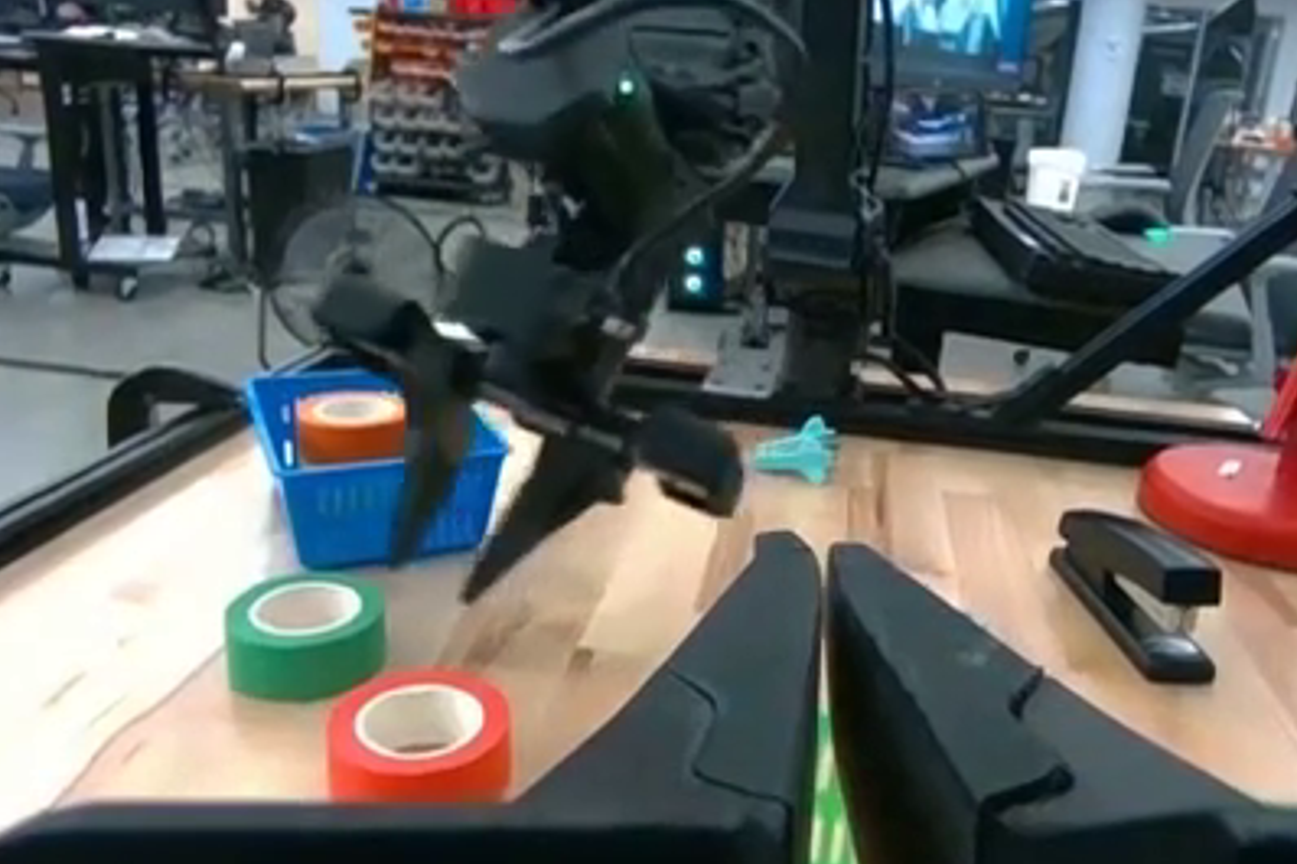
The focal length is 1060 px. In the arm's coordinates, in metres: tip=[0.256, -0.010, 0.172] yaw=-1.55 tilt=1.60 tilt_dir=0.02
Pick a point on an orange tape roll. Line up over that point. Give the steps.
Orange tape roll: at (415, 731)
Where the gripper would land: below the picture
Offset right in the picture ≈ -0.106 m
Offset up in the picture ≈ 0.214 m
Picture right, in the arm's axes = (cos(yaw), sin(yaw)) = (cos(-1.55), sin(-1.55)) = (0.021, -1.000)
Picture up, in the arm's axes = (-sin(yaw), cos(yaw)) = (1.000, 0.021)
Move = offset right × picture right + offset up × picture up = -0.106 × (0.021, -1.000) + 0.214 × (1.000, 0.021) = (0.212, 0.110) m
New position = tip + move = (0.256, -0.010) + (0.212, 0.110) = (0.468, 0.100) m
Length of the move = √(0.212² + 0.110²) = 0.239 m
Already lined up (within 0.02 m)? 0.239 ≥ 0.02, so no
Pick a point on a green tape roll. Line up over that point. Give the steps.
Green tape roll: at (307, 617)
Where the gripper would land: below the picture
Offset right in the picture ≈ -0.168 m
Offset up in the picture ≈ 0.280 m
Picture right, in the arm's axes = (cos(yaw), sin(yaw)) = (cos(-1.55), sin(-1.55)) = (0.021, -1.000)
Picture up, in the arm's axes = (-sin(yaw), cos(yaw)) = (1.000, 0.021)
Move = offset right × picture right + offset up × picture up = -0.168 × (0.021, -1.000) + 0.280 × (1.000, 0.021) = (0.276, 0.174) m
New position = tip + move = (0.256, -0.010) + (0.276, 0.174) = (0.532, 0.164) m
Length of the move = √(0.276² + 0.174²) = 0.326 m
Already lined up (within 0.02 m)? 0.326 ≥ 0.02, so no
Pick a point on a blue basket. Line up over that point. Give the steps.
Blue basket: at (343, 493)
Where the gripper would land: below the picture
Offset right in the picture ≈ -0.173 m
Offset up in the picture ≈ 0.341 m
Picture right, in the arm's axes = (cos(yaw), sin(yaw)) = (cos(-1.55), sin(-1.55)) = (0.021, -1.000)
Picture up, in the arm's axes = (-sin(yaw), cos(yaw)) = (1.000, 0.021)
Move = offset right × picture right + offset up × picture up = -0.173 × (0.021, -1.000) + 0.341 × (1.000, 0.021) = (0.337, 0.180) m
New position = tip + move = (0.256, -0.010) + (0.337, 0.180) = (0.593, 0.170) m
Length of the move = √(0.337² + 0.180²) = 0.382 m
Already lined up (within 0.02 m)? 0.382 ≥ 0.02, so no
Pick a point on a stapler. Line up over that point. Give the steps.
Stapler: at (1142, 575)
Where the gripper would land: below the picture
Offset right in the picture ≈ 0.186 m
Offset up in the picture ≈ 0.322 m
Picture right, in the arm's axes = (cos(yaw), sin(yaw)) = (cos(-1.55), sin(-1.55)) = (0.021, -1.000)
Picture up, in the arm's axes = (-sin(yaw), cos(yaw)) = (1.000, 0.021)
Move = offset right × picture right + offset up × picture up = 0.186 × (0.021, -1.000) + 0.322 × (1.000, 0.021) = (0.326, -0.179) m
New position = tip + move = (0.256, -0.010) + (0.326, -0.179) = (0.582, -0.189) m
Length of the move = √(0.326² + (-0.179)²) = 0.372 m
Already lined up (within 0.02 m)? 0.372 ≥ 0.02, so no
